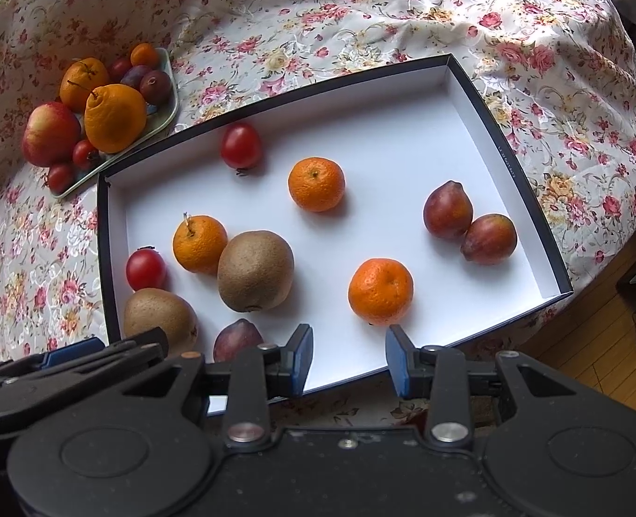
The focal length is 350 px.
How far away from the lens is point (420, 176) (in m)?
0.255

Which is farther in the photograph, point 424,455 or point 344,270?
point 344,270

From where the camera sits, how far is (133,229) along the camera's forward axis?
27.9 centimetres

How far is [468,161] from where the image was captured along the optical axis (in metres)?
0.254

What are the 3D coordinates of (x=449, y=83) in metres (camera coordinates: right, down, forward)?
(0.110, -0.151, 0.257)

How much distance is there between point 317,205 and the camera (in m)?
0.241

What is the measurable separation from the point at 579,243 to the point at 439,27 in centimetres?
24.3

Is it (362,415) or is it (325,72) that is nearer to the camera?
(362,415)

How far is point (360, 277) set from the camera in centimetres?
21.7

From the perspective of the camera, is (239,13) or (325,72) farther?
(239,13)

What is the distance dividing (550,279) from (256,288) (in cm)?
20.1

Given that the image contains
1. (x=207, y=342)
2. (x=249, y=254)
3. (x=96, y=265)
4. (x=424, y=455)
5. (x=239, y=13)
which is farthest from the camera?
(x=239, y=13)

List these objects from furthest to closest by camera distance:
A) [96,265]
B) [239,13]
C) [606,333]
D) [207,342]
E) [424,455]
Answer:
[606,333] → [239,13] → [96,265] → [207,342] → [424,455]

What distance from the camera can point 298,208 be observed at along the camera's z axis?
0.262 metres

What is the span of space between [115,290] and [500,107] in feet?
1.200

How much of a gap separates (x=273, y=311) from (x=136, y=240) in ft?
0.460

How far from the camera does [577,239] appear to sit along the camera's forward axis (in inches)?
9.16

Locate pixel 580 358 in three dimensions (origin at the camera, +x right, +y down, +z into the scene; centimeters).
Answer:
(53.6, 21.5, 54.9)

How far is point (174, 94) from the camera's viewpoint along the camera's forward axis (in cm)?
30.5

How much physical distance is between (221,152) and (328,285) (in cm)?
13.4

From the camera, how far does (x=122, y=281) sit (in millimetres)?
254

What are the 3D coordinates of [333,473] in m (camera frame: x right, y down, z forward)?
(0.002, 0.034, 0.048)

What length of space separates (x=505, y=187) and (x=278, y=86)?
0.219 meters
